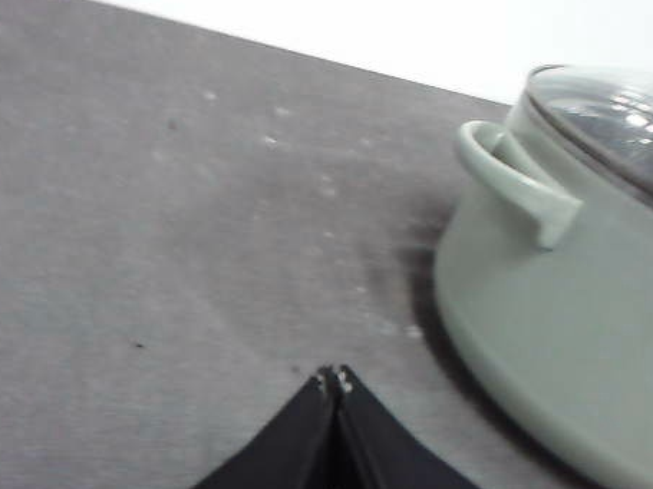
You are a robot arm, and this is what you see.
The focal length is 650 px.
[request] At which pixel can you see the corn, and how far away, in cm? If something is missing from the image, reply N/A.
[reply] N/A
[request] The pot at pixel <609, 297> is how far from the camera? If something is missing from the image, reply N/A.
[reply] 26.4cm.
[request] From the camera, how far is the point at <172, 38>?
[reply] 67.9cm.
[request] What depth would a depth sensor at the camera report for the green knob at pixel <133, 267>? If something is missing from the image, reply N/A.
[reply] N/A
